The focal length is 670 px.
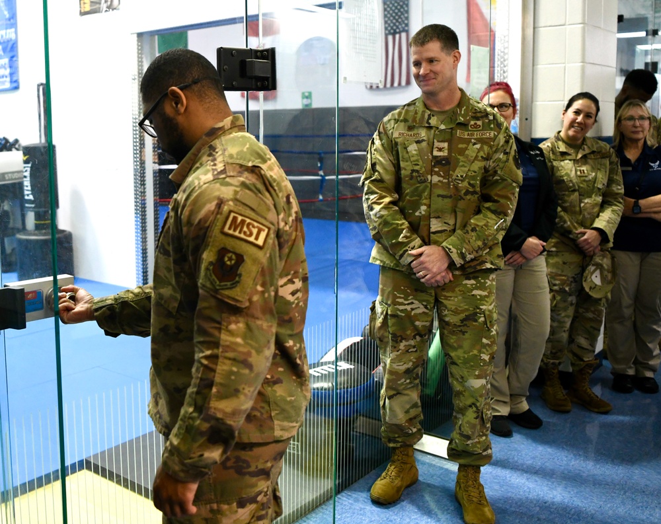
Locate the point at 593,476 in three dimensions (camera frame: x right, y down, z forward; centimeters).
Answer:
(116, 94, 296)

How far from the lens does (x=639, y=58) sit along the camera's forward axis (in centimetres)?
570

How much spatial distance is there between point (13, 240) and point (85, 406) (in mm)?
465

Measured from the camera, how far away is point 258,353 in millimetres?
1175

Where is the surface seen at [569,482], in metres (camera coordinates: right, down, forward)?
(1.03, 0.95, 2.91)

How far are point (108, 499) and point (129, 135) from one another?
93 cm

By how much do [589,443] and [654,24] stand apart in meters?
4.02

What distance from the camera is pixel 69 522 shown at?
1.66 meters

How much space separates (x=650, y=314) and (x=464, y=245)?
210 cm

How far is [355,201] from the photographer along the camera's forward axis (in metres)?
2.99

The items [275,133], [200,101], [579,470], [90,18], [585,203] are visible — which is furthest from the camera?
[585,203]

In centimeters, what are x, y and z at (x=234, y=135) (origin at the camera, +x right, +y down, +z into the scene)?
(-19, -25, 132)

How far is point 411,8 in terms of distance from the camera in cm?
305

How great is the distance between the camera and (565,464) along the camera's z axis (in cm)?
308

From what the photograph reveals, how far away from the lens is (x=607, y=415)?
366cm

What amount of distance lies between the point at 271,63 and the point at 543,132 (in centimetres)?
258

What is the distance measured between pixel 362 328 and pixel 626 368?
1.97m

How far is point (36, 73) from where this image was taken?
52.7 inches

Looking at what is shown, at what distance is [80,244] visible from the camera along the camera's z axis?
1538mm

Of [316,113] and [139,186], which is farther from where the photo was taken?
[316,113]

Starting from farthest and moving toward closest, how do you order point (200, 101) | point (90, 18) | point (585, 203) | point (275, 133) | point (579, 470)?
point (585, 203) > point (579, 470) > point (275, 133) > point (90, 18) > point (200, 101)

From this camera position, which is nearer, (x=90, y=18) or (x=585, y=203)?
(x=90, y=18)
